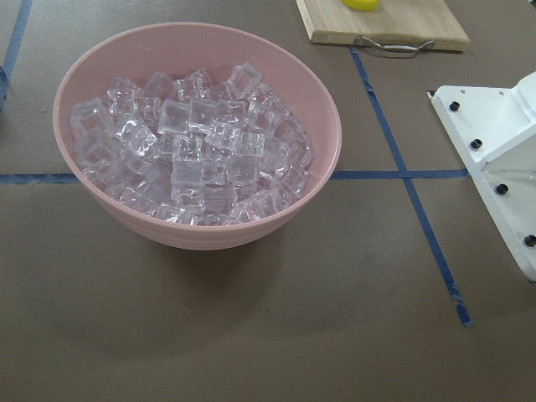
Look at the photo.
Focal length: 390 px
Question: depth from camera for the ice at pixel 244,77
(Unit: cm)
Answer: Somewhere near 34.0 cm.

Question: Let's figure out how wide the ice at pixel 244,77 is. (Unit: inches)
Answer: Somewhere near 1.1 in.

